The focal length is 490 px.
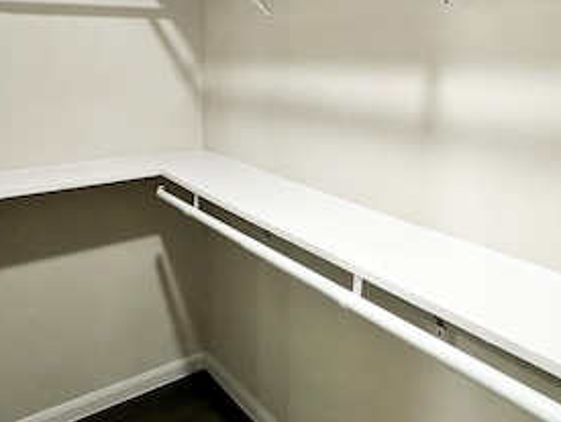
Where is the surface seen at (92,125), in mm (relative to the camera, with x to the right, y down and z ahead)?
(-756, -385, 2222)

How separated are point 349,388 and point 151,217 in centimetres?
123

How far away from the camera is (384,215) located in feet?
4.63

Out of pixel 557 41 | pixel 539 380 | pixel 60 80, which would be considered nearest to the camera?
pixel 557 41

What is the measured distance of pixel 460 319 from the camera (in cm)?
86

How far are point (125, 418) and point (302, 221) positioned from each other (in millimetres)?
1553

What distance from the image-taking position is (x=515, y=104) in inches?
38.9

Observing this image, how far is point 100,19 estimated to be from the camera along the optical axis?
2.11 m

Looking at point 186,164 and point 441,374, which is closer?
point 441,374

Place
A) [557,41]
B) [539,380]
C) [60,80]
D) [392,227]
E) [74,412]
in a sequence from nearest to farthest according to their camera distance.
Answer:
[557,41] < [539,380] < [392,227] < [60,80] < [74,412]

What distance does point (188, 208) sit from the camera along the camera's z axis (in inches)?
72.4

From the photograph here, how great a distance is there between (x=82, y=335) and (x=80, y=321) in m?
0.07

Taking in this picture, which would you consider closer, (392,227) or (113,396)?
(392,227)

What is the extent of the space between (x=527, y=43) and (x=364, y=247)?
59 centimetres

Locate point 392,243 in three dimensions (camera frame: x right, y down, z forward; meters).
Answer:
(0.28, 0.07, 1.21)

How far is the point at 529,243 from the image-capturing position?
1.03m

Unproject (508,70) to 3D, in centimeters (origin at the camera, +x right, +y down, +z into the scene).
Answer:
(51, -31, 98)

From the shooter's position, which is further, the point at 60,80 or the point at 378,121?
the point at 60,80

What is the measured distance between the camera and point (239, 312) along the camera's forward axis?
2.38 metres

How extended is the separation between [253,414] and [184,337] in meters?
0.54

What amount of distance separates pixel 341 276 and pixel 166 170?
855mm

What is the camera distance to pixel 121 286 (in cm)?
249

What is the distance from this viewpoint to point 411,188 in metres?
1.31
